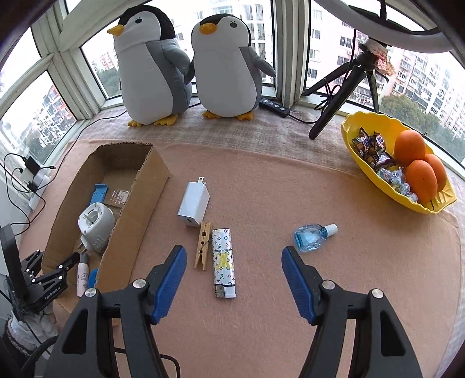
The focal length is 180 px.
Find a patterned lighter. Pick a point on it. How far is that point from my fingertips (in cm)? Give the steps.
Where the fingertips would meet: at (234, 251), depth: about 12.9 cm
Patterned lighter: at (223, 262), depth: about 19.3 cm
Ahead = object depth - fingertip depth = 19.3 - 12.9 = 6.4 cm
Right of the fingertips: about -1.2 cm
Down from the fingertips: about 3.1 cm
Total distance = sqrt(ahead^2 + right^2 + down^2) = sqrt(6.4^2 + (-1.2)^2 + 3.1^2) = 7.2 cm
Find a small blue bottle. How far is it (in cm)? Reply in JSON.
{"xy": [312, 237], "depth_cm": 18.8}
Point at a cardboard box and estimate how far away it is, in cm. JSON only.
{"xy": [145, 198], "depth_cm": 21.9}
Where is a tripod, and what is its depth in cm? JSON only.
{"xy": [343, 87], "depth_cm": 20.3}
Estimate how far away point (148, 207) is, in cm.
22.8
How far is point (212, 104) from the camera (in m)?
0.309
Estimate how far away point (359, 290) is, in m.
0.160
